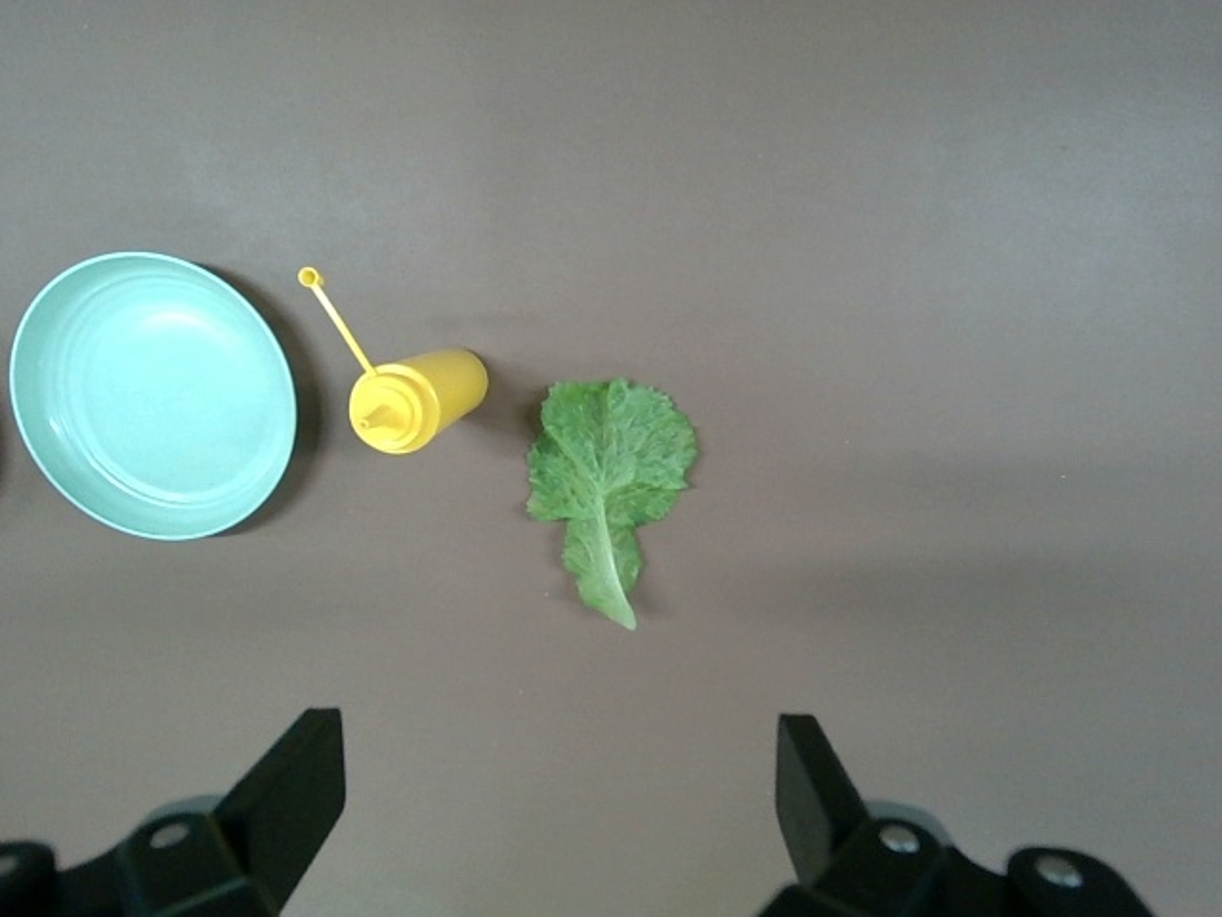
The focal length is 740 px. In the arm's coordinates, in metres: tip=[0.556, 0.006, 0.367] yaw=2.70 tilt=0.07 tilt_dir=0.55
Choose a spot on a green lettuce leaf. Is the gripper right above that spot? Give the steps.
Green lettuce leaf: at (608, 463)
Going straight down, the gripper lands at: (614, 459)
Gap right in the picture ≈ -0.005 m
Gap up in the picture ≈ -0.002 m
Picture right, in the arm's axes = (cos(yaw), sin(yaw)) = (cos(2.70), sin(2.70)) = (-0.904, 0.427)
Picture up, in the arm's axes = (-sin(yaw), cos(yaw)) = (-0.427, -0.904)
Move = gap right × picture right + gap up × picture up = -0.005 × (-0.904, 0.427) + (-0.002) × (-0.427, -0.904) = (0.005, 0.000) m
Goal = tip + move = (0.556, 0.006) + (0.005, 0.000) = (0.561, 0.006) m
Length of the move = √(0.005² + 0.000²) = 0.005 m
Lined up (within 0.02 m)? 0.005 < 0.02, so yes
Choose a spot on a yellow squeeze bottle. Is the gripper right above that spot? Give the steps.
Yellow squeeze bottle: at (405, 400)
Going straight down, the gripper lands at: (614, 459)
Gap right in the picture ≈ -0.100 m
Gap up in the picture ≈ 0.055 m
Picture right, in the arm's axes = (cos(yaw), sin(yaw)) = (cos(2.70), sin(2.70)) = (-0.904, 0.427)
Picture up, in the arm's axes = (-sin(yaw), cos(yaw)) = (-0.427, -0.904)
Move = gap right × picture right + gap up × picture up = -0.100 × (-0.904, 0.427) + 0.055 × (-0.427, -0.904) = (0.067, -0.092) m
Goal = tip + move = (0.556, 0.006) + (0.067, -0.092) = (0.623, -0.086) m
Length of the move = √(0.067² + (-0.092)²) = 0.114 m
Lined up (within 0.02 m)? 0.114 ≥ 0.02, so no
